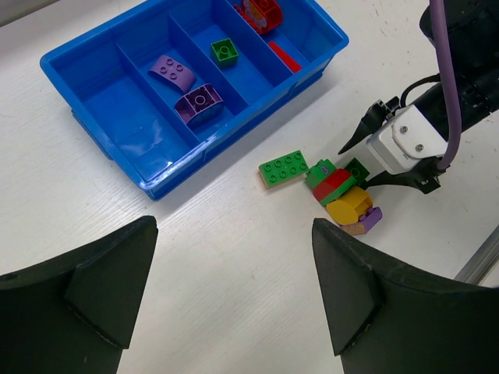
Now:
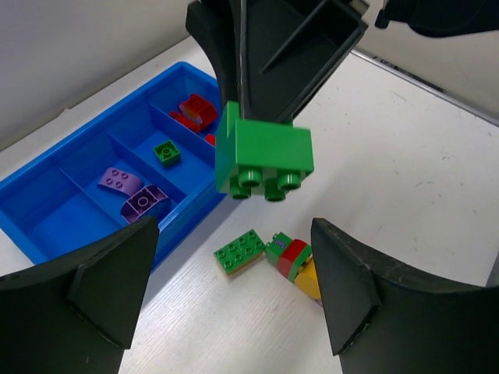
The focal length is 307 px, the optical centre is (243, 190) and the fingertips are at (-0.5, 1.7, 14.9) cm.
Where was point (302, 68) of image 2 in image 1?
out of view
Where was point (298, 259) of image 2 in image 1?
[341, 187]
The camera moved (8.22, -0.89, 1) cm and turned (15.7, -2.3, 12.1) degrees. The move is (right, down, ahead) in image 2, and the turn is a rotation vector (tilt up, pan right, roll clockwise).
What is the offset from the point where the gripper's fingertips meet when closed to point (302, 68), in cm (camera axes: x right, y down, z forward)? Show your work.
In image 1: out of view, so can't triangulate
Depth ≈ 14.7 cm
Right of the camera = (x − centre x) × depth / focal length = (302 − 243) × 14.7 / 307 = 2.8 cm
Down from the camera = (y − centre y) × depth / focal length = (68 − 190) × 14.7 / 307 = -5.8 cm
From the fingertips = (right, down, depth) − fingertips = (2.8, -5.8, 14.7) − (-0.5, 1.7, 14.9) = (3.3, -7.5, -0.2) cm
If I closed now, would that point be between the fingertips? no
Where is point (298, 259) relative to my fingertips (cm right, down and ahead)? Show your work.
In image 1: (341, 187)
Lens distortion: small
Corrected for the turn = (341, 187) rotated by (-15.7, 2.3, -12.1) degrees = (364, 250)
Disparity in x = 364 − 298 = 66 px
Pixels from centre = 364 − 243 = 121 px
Depth = (focal length × move right − pixels from centre × move ahead) / disparity = (307 × 8.22 − 121 × 1) / 66 = (2523.54 − 121) / 66 = 2402.54 / 66 = 36.4 cm
Right of the camera = (x − centre x) × depth / focal length = (298 − 243) × 36.4 / 307 = 6.5 cm
Down from the camera = (y − centre y) × depth / focal length = (259 − 190) × 36.4 / 307 = 8.2 cm
From the fingertips = (right, down, depth) − fingertips = (6.5, 8.2, 36.4) − (-0.5, 1.7, 14.9) = (7.0, 6.5, 21.5) cm
If I closed now, would that point be between the fingertips? no
